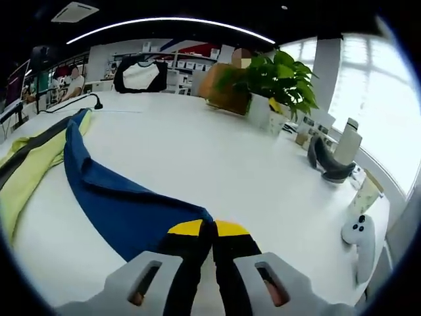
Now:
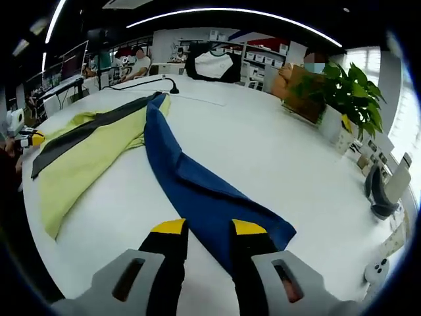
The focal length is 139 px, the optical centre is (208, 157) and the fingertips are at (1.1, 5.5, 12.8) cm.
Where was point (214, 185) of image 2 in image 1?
[116, 184]
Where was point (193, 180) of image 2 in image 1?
[96, 182]
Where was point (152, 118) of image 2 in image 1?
[69, 133]
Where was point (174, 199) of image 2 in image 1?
[85, 206]
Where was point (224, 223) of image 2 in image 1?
[129, 224]
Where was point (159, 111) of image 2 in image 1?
[75, 125]
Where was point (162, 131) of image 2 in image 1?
[73, 144]
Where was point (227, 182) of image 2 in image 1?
[130, 180]
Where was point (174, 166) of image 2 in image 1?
[80, 173]
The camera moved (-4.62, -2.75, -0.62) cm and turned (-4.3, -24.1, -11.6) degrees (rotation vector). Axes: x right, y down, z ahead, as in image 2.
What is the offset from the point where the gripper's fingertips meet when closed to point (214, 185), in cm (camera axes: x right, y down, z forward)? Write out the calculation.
Match in image 1: (116, 184)
Lens distortion: too large to triangulate
Depth by eye: about 16.4 cm
Right of the camera = (x - centre x) * depth / focal length = (214 - 208) * 16.4 / 139 = 0.7 cm
Down from the camera = (y - centre y) * depth / focal length = (185 - 157) * 16.4 / 139 = 3.3 cm
Offset = (right, down, depth) - fingertips = (0.7, 3.3, 16.4) - (1.1, 5.5, 12.8) = (-0.4, -2.2, 3.6) cm
Between the fingers? no
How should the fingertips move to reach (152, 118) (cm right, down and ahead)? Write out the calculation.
Match in image 1: (69, 133)
Lens distortion: too large to triangulate
Depth by eye: about 22.6 cm
Right of the camera: about -9.9 cm
Down from the camera: about -6.9 cm
Offset = (right, down, depth) - fingertips = (-9.9, -6.9, 22.6) - (1.1, 5.5, 12.8) = (-11.0, -12.4, 9.8) cm
Between the fingers? no
